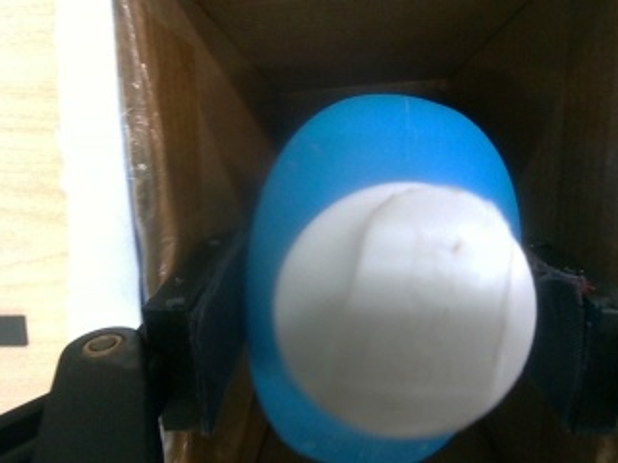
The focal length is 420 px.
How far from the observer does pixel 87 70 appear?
24.4 centimetres

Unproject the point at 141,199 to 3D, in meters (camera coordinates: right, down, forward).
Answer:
(-0.033, -0.006, 0.083)

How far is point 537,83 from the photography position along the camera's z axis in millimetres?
117

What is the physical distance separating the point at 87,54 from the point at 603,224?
10.48 inches

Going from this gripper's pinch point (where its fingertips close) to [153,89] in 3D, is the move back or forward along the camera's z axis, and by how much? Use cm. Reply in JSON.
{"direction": "back", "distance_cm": 3.1}

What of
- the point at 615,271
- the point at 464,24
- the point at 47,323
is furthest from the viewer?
the point at 47,323

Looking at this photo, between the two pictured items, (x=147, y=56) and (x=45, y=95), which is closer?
(x=147, y=56)

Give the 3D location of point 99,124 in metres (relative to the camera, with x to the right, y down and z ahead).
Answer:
(-0.121, -0.062, 0.246)

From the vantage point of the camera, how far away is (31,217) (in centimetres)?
26.7

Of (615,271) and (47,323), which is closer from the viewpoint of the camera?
(615,271)

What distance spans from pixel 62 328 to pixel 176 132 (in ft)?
0.816

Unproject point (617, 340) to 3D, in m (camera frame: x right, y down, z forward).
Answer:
(0.049, 0.017, 0.064)

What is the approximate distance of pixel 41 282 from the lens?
0.891ft

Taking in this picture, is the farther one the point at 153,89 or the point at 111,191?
the point at 111,191

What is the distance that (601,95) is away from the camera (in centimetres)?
8.7

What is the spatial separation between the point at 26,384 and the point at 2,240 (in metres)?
0.096

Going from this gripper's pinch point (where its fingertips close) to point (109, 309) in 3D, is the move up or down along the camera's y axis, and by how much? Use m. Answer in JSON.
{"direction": "down", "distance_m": 0.041}

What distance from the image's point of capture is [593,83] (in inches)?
3.54

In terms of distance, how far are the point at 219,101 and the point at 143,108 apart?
0.027m

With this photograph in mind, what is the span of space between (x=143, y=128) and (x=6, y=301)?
0.860 feet

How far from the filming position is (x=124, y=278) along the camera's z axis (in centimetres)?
25.6

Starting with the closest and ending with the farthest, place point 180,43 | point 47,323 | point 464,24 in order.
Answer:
point 180,43, point 464,24, point 47,323

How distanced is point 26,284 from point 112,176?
96mm

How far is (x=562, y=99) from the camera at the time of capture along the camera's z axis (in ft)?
0.338

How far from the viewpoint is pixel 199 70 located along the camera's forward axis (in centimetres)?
9.0

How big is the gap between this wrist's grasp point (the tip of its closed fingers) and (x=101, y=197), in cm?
19.7

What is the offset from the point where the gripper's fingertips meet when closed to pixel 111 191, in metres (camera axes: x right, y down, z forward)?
(-0.132, -0.030, 0.138)
